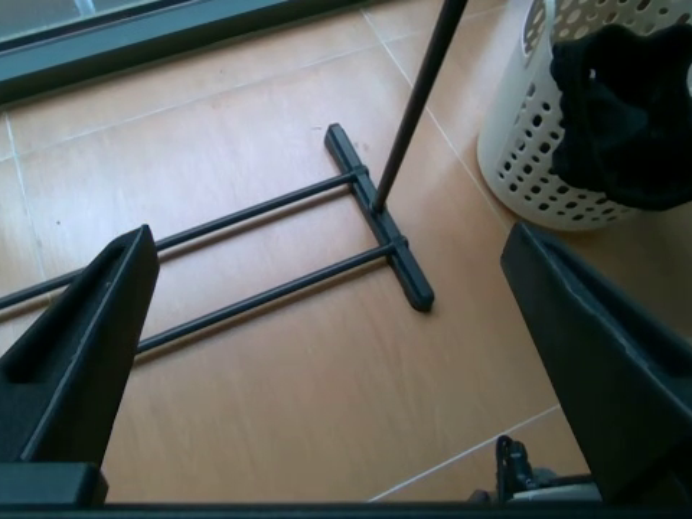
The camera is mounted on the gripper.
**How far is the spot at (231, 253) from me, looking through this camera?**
83.4 cm.

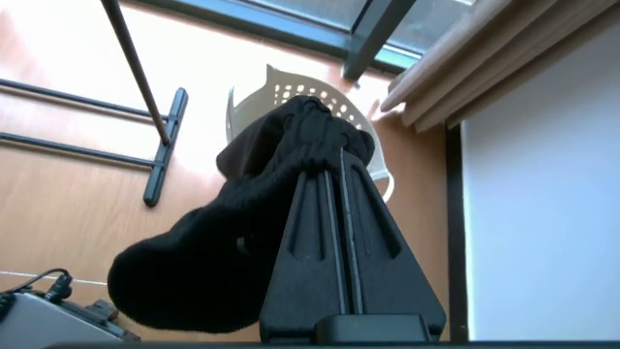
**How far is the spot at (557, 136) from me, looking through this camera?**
84.2 cm.

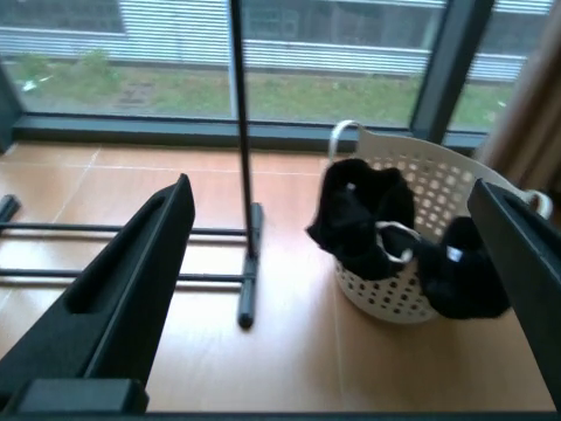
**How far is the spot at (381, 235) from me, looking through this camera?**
68.8 cm.

